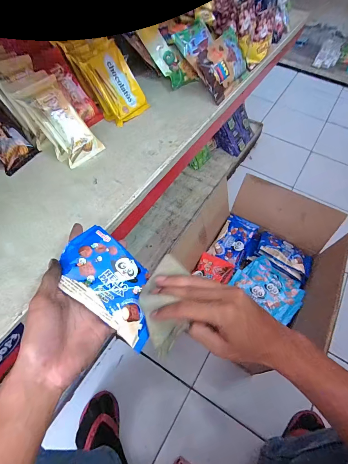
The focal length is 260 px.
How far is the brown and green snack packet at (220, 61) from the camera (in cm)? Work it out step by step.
Edge pixels: (208, 42), (236, 87)
True span ≈ 12.5 cm
Apparent span = √((236 − 208)² + (87 − 42)²) = 53 px
Distance from the camera = focal length × true span ÷ apparent span = 260 × 12.5 ÷ 53 = 61.3 cm
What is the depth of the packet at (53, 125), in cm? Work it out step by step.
Edge pixels: (25, 77), (85, 161)
True span ≈ 18.4 cm
Apparent span = √((85 − 25)² + (161 − 77)²) = 103 px
Distance from the camera = focal length × true span ÷ apparent span = 260 × 18.4 ÷ 103 = 46.4 cm
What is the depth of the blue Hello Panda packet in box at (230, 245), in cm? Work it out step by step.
Edge pixels: (249, 221), (225, 260)
True span ≈ 13.3 cm
Apparent span = √((249 − 225)² + (260 − 221)²) = 46 px
Distance from the camera = focal length × true span ÷ apparent span = 260 × 13.3 ÷ 46 = 75.2 cm
